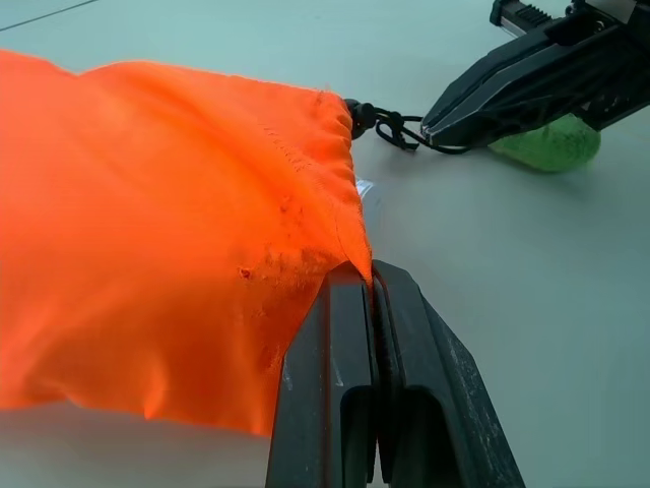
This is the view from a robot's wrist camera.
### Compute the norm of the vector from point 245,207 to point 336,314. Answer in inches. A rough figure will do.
About 2 in.

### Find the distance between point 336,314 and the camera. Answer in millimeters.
Somewhere near 71 mm.

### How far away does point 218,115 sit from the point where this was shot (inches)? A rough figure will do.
Somewhere near 5 in.

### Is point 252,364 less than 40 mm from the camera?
Nope

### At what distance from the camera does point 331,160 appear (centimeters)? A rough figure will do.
12 cm, roughly.

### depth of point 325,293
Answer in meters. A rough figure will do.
It's about 0.08 m away.

